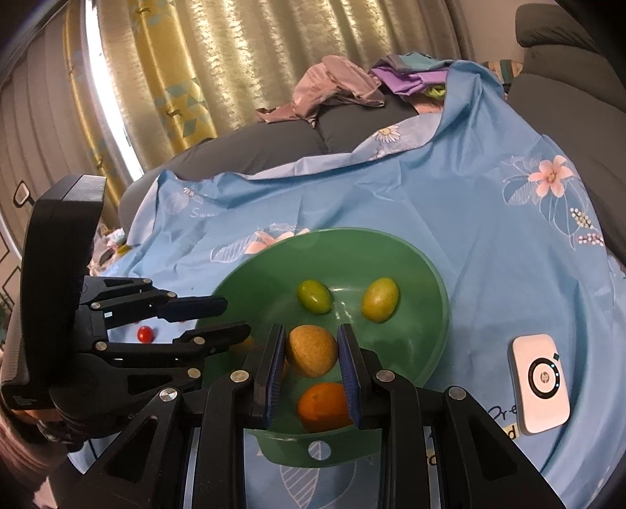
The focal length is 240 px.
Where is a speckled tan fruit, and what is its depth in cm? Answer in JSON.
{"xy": [311, 354], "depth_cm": 10.5}
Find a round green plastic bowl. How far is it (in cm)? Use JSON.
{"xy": [438, 298], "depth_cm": 15.0}
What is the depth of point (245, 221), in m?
0.523
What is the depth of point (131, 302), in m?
0.130
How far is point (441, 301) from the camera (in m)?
0.142
